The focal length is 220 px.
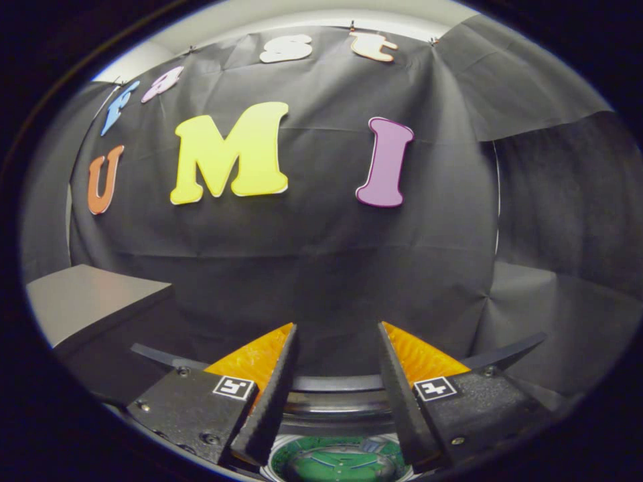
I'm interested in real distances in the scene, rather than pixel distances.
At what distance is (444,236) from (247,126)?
56.5cm

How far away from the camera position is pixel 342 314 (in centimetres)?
50.0

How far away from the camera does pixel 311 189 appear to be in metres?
0.460

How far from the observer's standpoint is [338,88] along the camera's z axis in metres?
0.415

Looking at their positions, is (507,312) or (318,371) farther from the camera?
(318,371)

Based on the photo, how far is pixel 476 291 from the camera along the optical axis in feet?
1.438

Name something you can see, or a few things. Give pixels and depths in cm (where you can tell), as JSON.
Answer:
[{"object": "grey tabletop", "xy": [88, 301]}, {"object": "washing machine", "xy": [337, 383]}, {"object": "black cloth wall", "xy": [323, 268], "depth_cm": 48.8}]

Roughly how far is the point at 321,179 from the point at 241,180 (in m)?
0.181

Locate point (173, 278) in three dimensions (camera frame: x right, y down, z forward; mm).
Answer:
(-421, 118, 491)

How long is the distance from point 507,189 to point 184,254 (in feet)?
2.869

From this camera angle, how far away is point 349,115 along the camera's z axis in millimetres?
428

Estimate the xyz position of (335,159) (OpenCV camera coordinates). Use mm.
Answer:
(27, -208, 449)

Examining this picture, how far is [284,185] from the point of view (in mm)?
453

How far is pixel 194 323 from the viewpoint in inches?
19.72

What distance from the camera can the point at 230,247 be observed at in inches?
18.82

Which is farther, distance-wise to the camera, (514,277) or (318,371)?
(318,371)

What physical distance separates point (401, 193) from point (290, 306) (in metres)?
0.408
